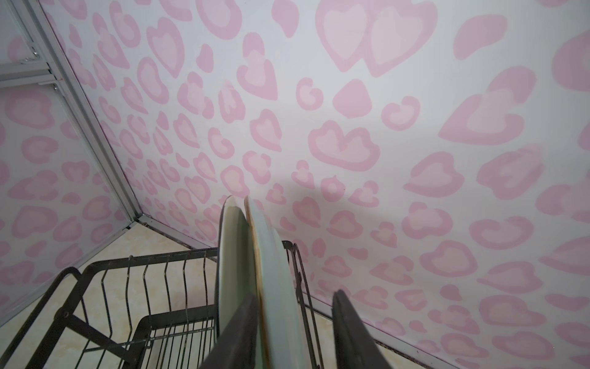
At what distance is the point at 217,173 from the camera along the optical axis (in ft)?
1.416

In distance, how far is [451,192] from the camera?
265 mm

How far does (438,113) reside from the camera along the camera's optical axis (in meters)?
0.231

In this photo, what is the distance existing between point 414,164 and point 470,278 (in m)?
0.198

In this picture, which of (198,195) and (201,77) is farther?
(198,195)

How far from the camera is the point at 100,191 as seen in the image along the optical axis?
57.5cm

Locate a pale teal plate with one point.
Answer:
[274,271]

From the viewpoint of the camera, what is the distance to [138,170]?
551mm

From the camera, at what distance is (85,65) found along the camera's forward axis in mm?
417

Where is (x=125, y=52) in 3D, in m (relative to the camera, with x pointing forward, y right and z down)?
(0.362, -0.294, -0.219)

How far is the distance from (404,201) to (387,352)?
0.328 metres

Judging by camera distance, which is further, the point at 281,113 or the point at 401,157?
the point at 281,113

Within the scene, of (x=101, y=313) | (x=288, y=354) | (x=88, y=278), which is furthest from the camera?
(x=101, y=313)

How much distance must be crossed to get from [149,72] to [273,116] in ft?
0.807

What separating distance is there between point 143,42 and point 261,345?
44.2 cm

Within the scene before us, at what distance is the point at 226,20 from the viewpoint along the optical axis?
273 millimetres

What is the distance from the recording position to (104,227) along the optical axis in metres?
0.617

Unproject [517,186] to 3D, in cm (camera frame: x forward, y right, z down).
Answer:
(23.3, 25.5, 0.1)
